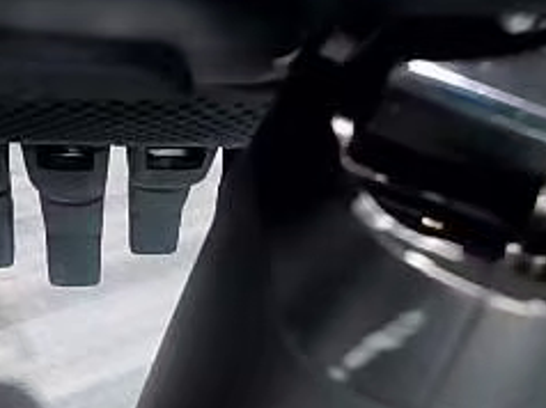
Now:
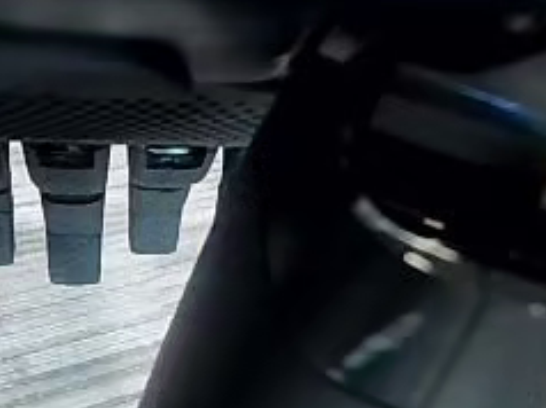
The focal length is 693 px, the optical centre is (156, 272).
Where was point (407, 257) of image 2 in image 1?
on the gripper
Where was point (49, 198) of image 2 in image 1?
on the gripper
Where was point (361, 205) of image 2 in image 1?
on the gripper
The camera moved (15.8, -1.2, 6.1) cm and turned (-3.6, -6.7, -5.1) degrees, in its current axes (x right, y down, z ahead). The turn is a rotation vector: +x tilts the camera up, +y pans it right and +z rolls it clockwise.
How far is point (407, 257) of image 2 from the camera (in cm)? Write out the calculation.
Match in image 1: it moves with the camera, so can't triangulate
Depth by eye ≈ 5.5 cm
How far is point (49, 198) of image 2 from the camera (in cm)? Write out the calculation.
Match in image 1: it moves with the camera, so can't triangulate
Depth by eye ≈ 16.1 cm
